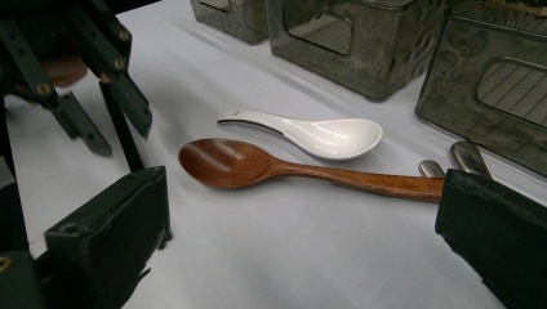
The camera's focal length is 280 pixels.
Which lies at the greater depth: the spot at x=405, y=135 or the spot at x=296, y=254?
Answer: the spot at x=405, y=135
Work out how much farther the spot at x=435, y=76 lies from the camera than the spot at x=252, y=260 does. Give it in centimeters. Round it.
Answer: roughly 3 centimeters
need distance the spot at x=435, y=76 to the spot at x=296, y=254
Give it in centimeters. Round it.
Answer: roughly 15 centimeters
Depth reading at the spot at x=40, y=131? Give it in centimeters. Round it.
Answer: roughly 27 centimeters
What's the z-distance of the spot at x=75, y=195 from the camera? Give it in centimeters. Round it.
Answer: roughly 20 centimeters
Estimate the true distance between the spot at x=252, y=260 and the spot at x=75, y=195. Give it in centimeters. Round it.
Answer: roughly 15 centimeters
